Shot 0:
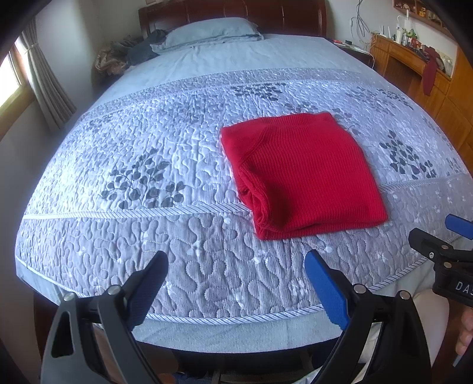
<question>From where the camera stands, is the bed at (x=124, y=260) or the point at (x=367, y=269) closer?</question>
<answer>point at (x=367, y=269)</answer>
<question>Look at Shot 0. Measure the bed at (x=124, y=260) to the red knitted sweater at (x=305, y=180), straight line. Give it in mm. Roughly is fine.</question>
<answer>294</answer>
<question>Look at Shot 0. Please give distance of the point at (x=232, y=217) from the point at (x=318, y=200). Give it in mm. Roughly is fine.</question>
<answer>123</answer>
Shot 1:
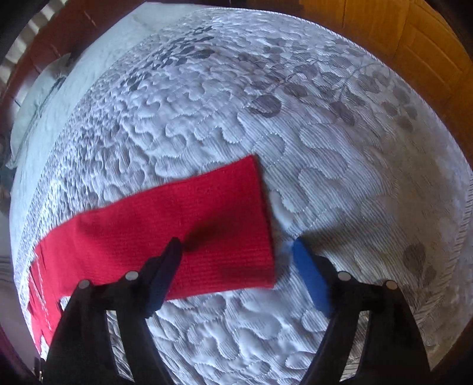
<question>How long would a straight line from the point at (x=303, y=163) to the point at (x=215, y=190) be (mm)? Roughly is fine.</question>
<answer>59</answer>
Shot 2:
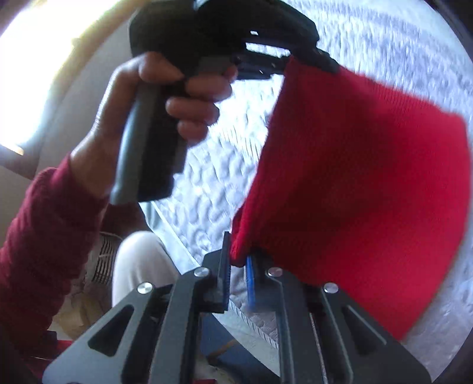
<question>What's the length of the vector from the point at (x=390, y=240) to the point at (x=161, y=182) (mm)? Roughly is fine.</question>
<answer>196</answer>
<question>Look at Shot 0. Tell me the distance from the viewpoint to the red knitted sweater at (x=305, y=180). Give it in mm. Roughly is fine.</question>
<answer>248</answer>
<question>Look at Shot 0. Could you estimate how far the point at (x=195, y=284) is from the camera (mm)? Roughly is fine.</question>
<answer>210</answer>
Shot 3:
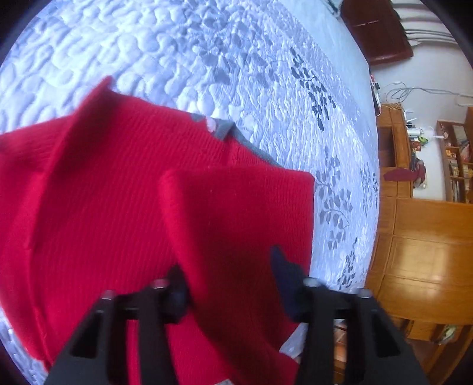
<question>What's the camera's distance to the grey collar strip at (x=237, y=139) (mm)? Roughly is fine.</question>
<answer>162</answer>
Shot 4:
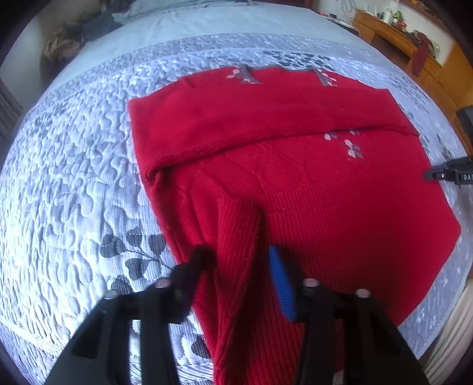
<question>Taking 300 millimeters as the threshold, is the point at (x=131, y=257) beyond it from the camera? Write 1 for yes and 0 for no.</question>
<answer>0</answer>
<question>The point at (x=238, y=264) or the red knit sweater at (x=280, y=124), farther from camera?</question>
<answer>red knit sweater at (x=280, y=124)</answer>
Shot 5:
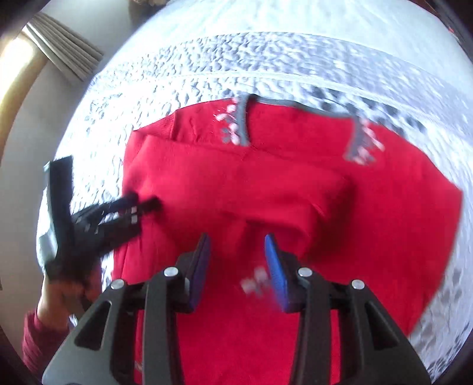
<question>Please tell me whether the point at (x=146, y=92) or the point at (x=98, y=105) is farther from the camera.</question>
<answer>point at (x=98, y=105)</answer>
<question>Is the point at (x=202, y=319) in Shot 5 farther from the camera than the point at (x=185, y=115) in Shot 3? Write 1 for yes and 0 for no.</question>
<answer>1</answer>
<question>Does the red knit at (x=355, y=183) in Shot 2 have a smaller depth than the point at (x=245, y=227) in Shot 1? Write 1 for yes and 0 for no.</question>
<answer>0</answer>
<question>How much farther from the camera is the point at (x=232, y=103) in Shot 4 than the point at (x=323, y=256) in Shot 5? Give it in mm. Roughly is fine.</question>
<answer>31</answer>
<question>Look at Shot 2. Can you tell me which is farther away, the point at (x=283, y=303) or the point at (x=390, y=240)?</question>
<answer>point at (x=390, y=240)</answer>
